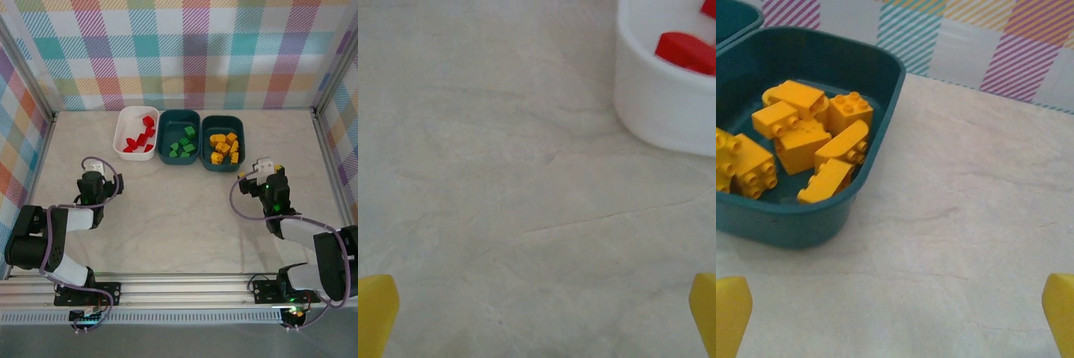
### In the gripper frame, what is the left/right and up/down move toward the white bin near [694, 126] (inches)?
Right 3.4 inches; up 1.1 inches.

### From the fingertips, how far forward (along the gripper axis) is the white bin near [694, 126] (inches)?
About 3.6 inches.

